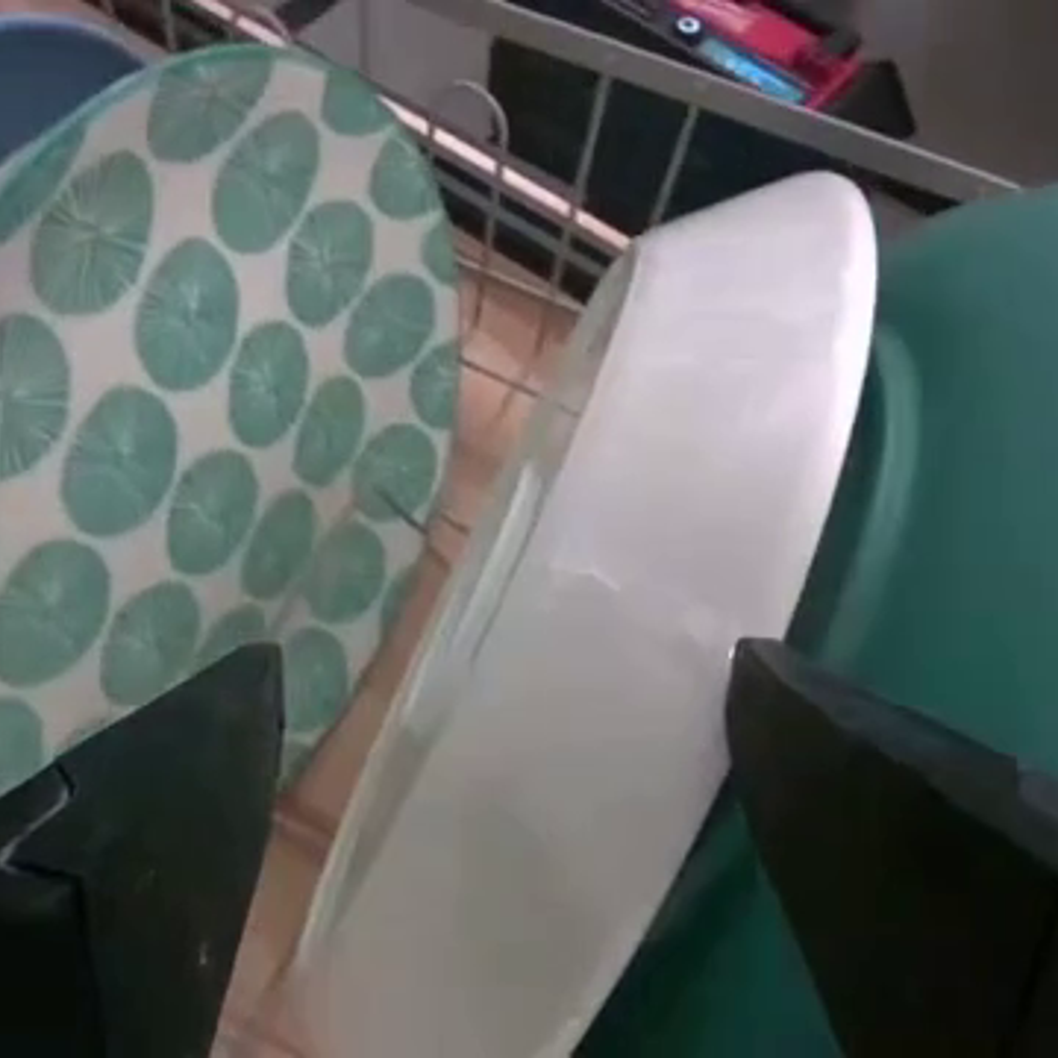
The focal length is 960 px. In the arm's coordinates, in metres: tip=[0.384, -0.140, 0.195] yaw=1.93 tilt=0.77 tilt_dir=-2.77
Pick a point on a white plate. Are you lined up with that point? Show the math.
White plate: pixel (606, 636)
Where the gripper would land if lowered straight down: (539, 705)
Gap right in the image: about 0.008 m
Gap up in the image: about 0.008 m
Image right, in the arm's axes = (cos(yaw), sin(yaw)) = (cos(1.93), sin(1.93)) = (-0.352, 0.936)
Image up, in the arm's axes = (-sin(yaw), cos(yaw)) = (-0.936, -0.352)
Move = gap right * image right + gap up * image up = 0.008 * (-0.352, 0.936) + 0.008 * (-0.936, -0.352) = (-0.010, 0.005) m
Target = tip + move = (0.384, -0.140) + (-0.010, 0.005) = (0.374, -0.135) m
Length of the move = sqrt((-0.010)^2 + 0.005^2) = 0.011 m
Lined up (within 0.02 m)? 0.011 < 0.02, so yes
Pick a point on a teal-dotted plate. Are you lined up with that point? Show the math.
Teal-dotted plate: pixel (145, 442)
Where the gripper would land if lowered straight down: (539, 705)
Gap right in the image: about -0.079 m
Gap up in the image: about 0.074 m
Image right, in the arm's axes = (cos(yaw), sin(yaw)) = (cos(1.93), sin(1.93)) = (-0.352, 0.936)
Image up, in the arm's axes = (-sin(yaw), cos(yaw)) = (-0.936, -0.352)
Move = gap right * image right + gap up * image up = -0.079 * (-0.352, 0.936) + 0.074 * (-0.936, -0.352) = (-0.041, -0.100) m
Target = tip + move = (0.384, -0.140) + (-0.041, -0.100) = (0.343, -0.240) m
Length of the move = sqrt((-0.041)^2 + (-0.100)^2) = 0.108 m
Lined up (within 0.02 m)? 0.108 >= 0.02, so no
